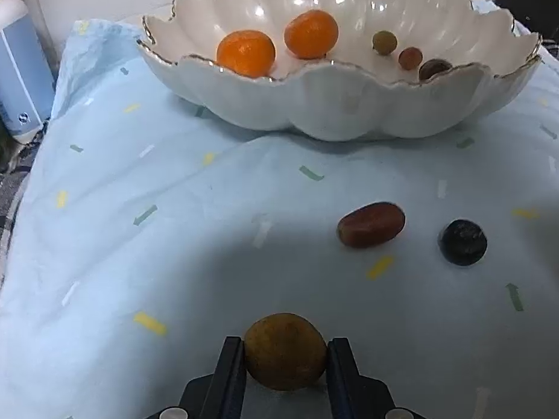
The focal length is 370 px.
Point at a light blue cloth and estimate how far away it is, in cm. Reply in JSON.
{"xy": [169, 266], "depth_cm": 16.0}
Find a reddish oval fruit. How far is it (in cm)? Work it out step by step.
Pixel: (371, 223)
Opposite edges: (363, 206), (379, 245)
Apparent span = √((379 − 363)² + (245 − 206)²) = 42 px
True span ≈ 1.9 cm
Depth = focal length × true span ÷ apparent span = 370 × 1.9 ÷ 42 = 16.7 cm
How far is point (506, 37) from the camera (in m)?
0.209
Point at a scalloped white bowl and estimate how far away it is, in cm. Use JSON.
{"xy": [351, 110], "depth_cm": 15.6}
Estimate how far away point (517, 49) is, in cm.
19.1
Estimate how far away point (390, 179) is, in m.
0.188
